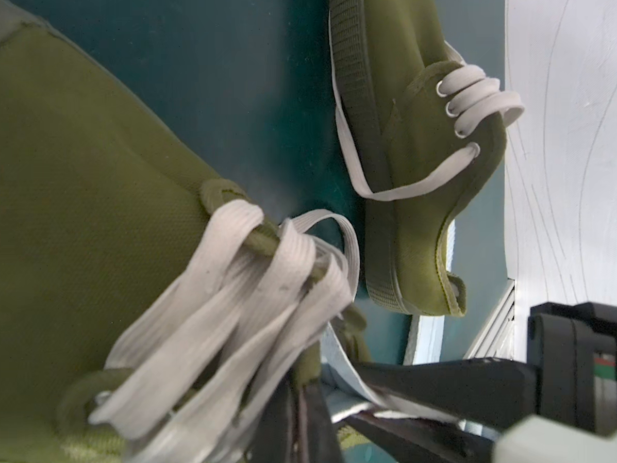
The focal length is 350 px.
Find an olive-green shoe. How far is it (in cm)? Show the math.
Position in the image: (422, 113)
Endpoints: (336, 116), (520, 101)
Size in pixels = sqrt((520 - 336)^2 + (116 - 101)^2) = 185 px
Physical size: about 10.1 cm
Depth = focal length * physical size / size in pixels = 350 * 10.1 / 185 = 19.1 cm
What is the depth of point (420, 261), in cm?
22.5
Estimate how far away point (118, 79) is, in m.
0.135
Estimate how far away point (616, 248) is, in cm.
51.1
